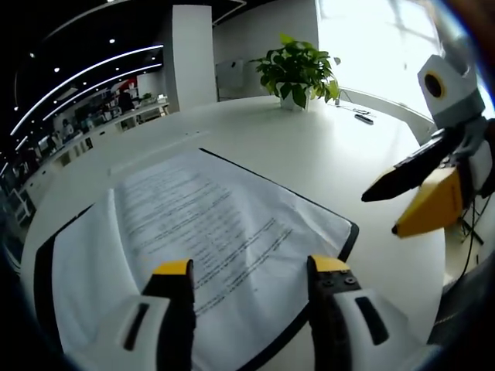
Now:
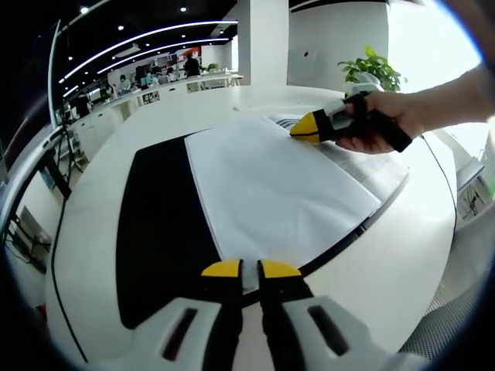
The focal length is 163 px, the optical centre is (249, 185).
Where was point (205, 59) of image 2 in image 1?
[141, 90]
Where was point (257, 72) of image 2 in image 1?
[185, 95]
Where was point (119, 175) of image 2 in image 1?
out of view
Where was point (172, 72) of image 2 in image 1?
[109, 110]
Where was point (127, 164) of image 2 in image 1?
out of view
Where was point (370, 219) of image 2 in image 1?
out of view
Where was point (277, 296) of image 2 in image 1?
on the gripper
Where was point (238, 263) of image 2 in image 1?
on the gripper
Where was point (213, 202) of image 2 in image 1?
out of view
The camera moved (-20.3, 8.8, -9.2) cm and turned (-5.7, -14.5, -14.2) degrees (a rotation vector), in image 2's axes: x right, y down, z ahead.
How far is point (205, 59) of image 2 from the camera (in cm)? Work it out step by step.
In image 1: (141, 90)
Lens distortion: too large to triangulate
Depth by eye: about 464.6 cm
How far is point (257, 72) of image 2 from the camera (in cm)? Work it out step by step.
In image 1: (185, 95)
Lens distortion: too large to triangulate
Depth by eye: about 231.0 cm
